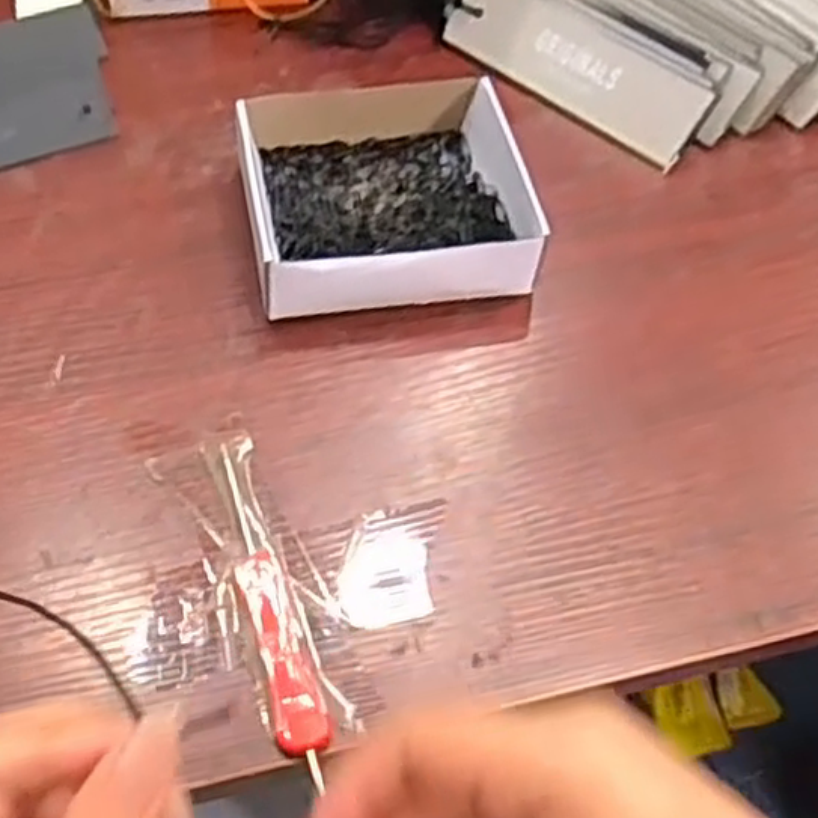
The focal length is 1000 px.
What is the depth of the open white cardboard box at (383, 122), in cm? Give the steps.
Endpoints: (246, 210), (533, 183)
Actual size: about 11.4 cm
Size in pixels = sqrt((533 - 246)^2 + (210 - 183)^2) = 288 px
Distance from the camera = focal length * actual size / size in pixels = 1000 * 11.4 / 288 = 39.6 cm
